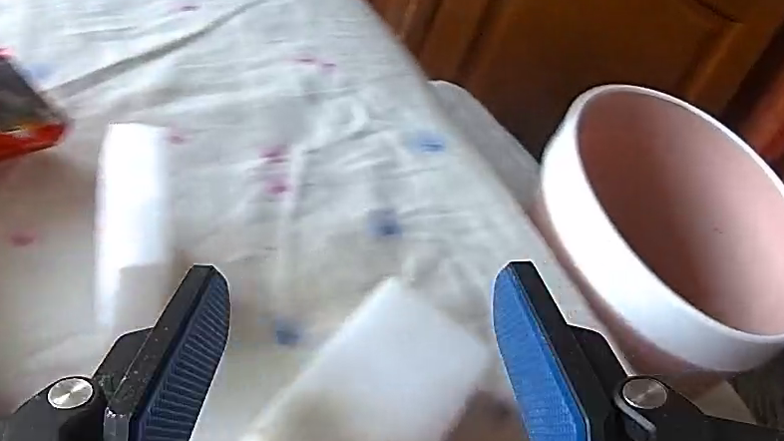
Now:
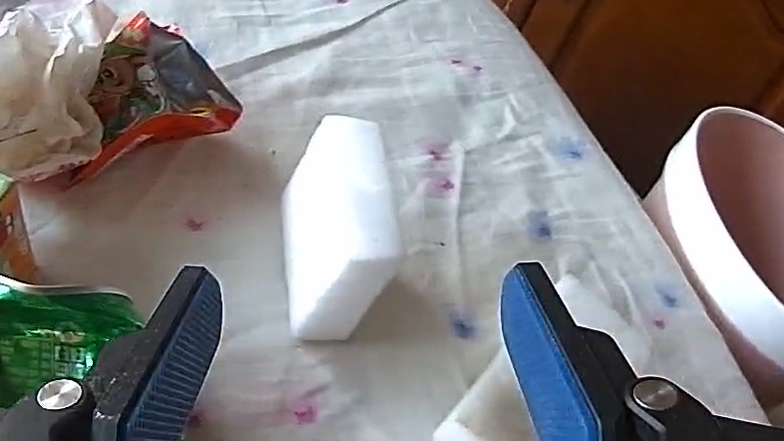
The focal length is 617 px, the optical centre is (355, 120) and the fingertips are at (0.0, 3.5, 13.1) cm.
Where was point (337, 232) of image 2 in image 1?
[123, 243]
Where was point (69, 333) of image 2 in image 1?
out of view
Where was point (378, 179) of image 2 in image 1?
[160, 185]
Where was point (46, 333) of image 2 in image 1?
out of view
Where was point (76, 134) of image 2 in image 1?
out of view
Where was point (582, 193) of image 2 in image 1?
[439, 187]
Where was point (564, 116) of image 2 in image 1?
[424, 108]
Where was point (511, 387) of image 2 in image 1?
[322, 397]
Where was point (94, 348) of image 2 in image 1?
out of view
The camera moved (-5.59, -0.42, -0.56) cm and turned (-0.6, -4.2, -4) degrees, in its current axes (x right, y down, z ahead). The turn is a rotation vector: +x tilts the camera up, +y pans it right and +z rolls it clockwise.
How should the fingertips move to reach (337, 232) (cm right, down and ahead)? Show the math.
Match in image 1: (123, 243)
Lens distortion: too large to triangulate
Depth by eye ≈ 17.5 cm
Right of the camera = (x - centre x) · depth / focal length = (337 - 355) · 17.5 / 617 = -0.5 cm
Down from the camera = (y - centre y) · depth / focal length = (232 - 120) · 17.5 / 617 = 3.2 cm
From the fingertips = (right, down, depth) - fingertips = (-0.5, 3.2, 17.5) - (0.0, 3.5, 13.1) = (-0.5, -0.3, 4.4) cm
Between the fingers? no
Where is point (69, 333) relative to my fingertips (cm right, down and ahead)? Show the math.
Match in image 1: out of view, so can't triangulate
Depth by eye ≈ 15.0 cm
Right of the camera ≈ -7.9 cm
Down from the camera ≈ 5.9 cm
From the fingertips = (right, down, depth) - fingertips = (-7.9, 5.9, 15.0) - (0.0, 3.5, 13.1) = (-7.9, 2.4, 1.9) cm
Between the fingers? no
